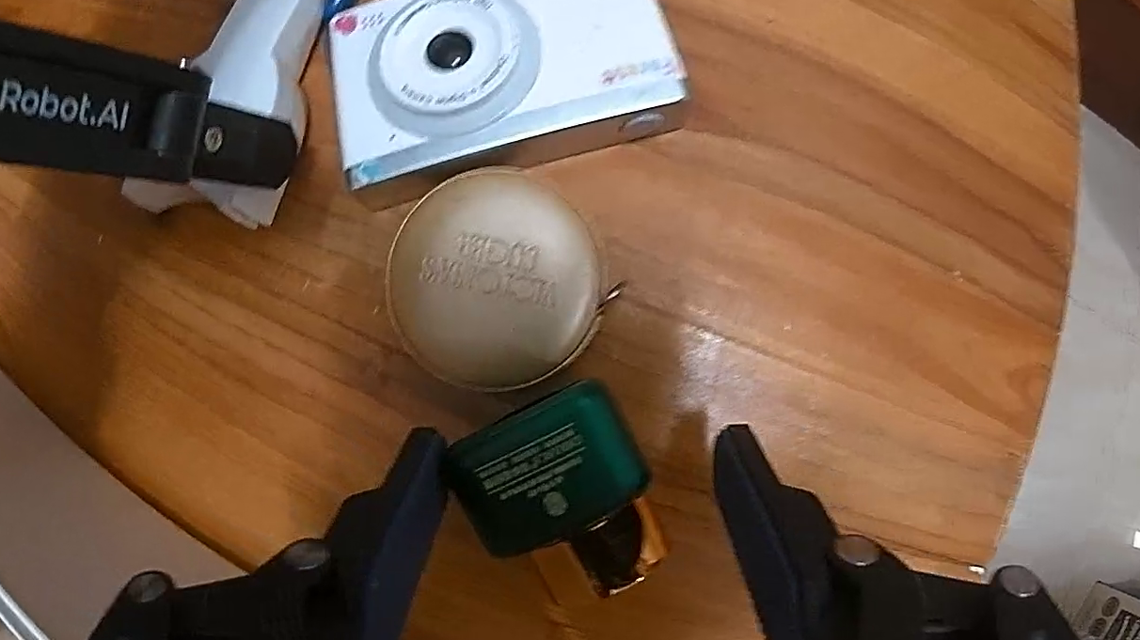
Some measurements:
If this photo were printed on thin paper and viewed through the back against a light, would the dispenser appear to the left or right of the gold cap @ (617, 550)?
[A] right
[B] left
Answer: [A]
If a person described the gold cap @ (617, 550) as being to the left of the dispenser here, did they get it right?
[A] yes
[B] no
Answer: [B]
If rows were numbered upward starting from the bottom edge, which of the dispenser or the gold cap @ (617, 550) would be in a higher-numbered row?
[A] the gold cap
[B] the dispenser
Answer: [B]
